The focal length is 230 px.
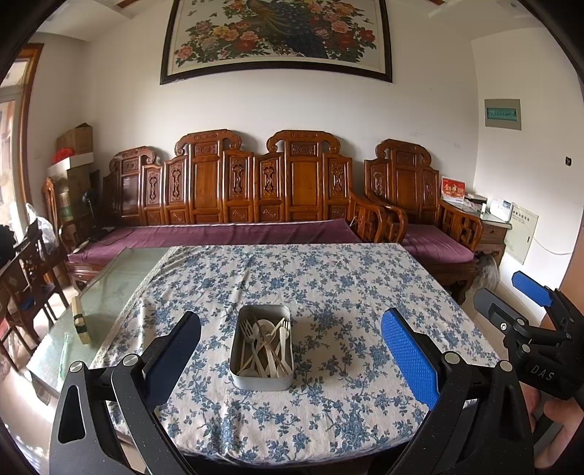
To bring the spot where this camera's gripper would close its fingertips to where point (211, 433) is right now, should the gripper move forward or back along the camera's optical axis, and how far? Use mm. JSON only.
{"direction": "forward", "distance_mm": 147}

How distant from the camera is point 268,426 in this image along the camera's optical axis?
0.997 ft

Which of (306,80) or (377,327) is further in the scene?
(306,80)

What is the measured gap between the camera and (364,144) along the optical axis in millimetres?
1499

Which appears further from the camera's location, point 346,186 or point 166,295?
point 346,186

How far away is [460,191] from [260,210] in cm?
172.1

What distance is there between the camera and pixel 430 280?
0.717 meters

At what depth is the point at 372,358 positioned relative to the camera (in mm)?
444

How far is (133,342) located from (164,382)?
54.7 centimetres

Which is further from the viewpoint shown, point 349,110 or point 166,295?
point 349,110

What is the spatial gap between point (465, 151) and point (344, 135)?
1.233 meters

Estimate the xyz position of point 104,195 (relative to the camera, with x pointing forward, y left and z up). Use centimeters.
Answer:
(143.2, 165.1, 47.3)

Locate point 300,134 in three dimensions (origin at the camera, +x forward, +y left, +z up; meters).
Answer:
(1.429, -0.059, 0.801)

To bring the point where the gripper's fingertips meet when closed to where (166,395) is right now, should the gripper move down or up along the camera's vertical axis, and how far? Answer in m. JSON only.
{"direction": "down", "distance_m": 0.024}

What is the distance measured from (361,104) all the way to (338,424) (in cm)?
180.4

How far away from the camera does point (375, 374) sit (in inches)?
15.87

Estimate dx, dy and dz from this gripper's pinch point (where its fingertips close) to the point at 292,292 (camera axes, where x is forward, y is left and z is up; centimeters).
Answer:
(54.4, -0.3, -9.7)

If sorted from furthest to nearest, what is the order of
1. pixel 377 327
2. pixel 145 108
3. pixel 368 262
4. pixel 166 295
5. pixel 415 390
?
pixel 145 108, pixel 368 262, pixel 166 295, pixel 377 327, pixel 415 390

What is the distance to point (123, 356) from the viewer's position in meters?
0.390

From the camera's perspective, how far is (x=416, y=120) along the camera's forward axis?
1.398 m

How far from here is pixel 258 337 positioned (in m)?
0.478

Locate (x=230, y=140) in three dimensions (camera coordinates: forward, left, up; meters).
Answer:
(1.419, 0.431, 0.769)

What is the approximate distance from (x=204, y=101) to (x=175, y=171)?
1.881 feet

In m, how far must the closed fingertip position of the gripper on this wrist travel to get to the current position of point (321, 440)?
0.332

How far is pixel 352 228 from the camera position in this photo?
1454 millimetres

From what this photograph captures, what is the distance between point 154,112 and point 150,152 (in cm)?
34.3

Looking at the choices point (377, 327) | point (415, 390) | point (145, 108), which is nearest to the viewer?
point (415, 390)
